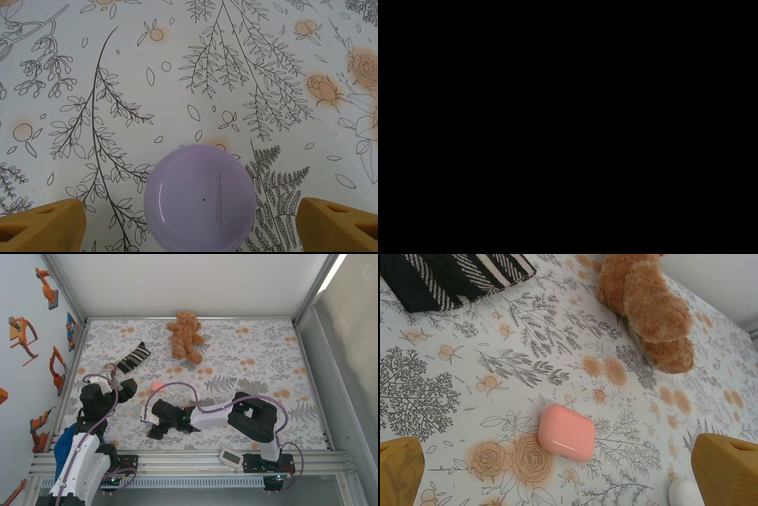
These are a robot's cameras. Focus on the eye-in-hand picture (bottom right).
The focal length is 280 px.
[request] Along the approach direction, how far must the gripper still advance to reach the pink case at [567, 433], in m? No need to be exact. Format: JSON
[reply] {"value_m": 0.13}
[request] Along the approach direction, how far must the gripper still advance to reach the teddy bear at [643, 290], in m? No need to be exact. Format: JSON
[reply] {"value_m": 0.27}
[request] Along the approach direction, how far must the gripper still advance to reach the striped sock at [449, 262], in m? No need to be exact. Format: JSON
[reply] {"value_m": 0.21}
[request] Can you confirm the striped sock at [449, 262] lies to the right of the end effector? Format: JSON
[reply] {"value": false}
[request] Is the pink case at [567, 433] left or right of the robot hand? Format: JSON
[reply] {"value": "right"}
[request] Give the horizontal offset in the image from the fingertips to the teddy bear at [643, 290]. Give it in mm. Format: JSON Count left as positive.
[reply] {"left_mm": -110}
